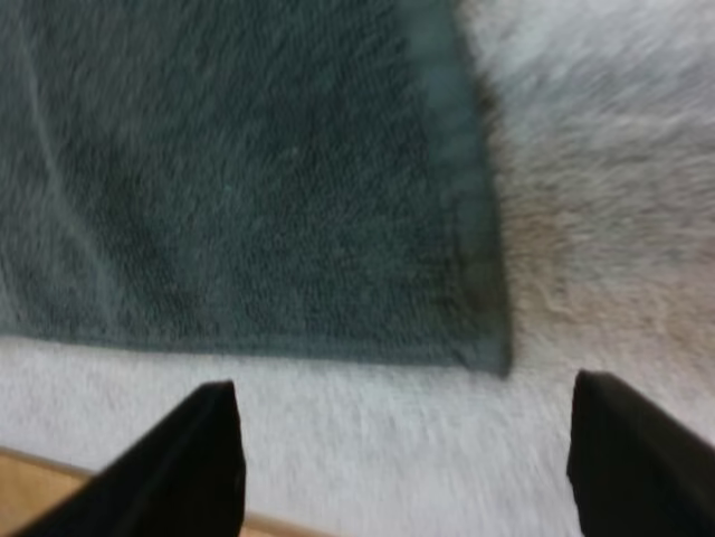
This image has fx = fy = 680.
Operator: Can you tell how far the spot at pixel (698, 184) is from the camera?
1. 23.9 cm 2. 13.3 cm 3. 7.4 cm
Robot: 2.
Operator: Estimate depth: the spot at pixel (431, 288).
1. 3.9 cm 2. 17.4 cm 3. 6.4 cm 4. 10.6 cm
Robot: 2.
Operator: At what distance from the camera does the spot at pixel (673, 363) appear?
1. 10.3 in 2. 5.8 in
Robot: 2.
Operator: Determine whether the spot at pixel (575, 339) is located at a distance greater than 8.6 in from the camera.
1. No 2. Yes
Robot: 1.
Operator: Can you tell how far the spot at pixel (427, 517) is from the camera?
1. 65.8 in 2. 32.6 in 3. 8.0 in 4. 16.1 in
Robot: 3.
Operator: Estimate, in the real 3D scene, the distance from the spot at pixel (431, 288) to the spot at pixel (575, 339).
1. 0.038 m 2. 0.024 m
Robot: 1.
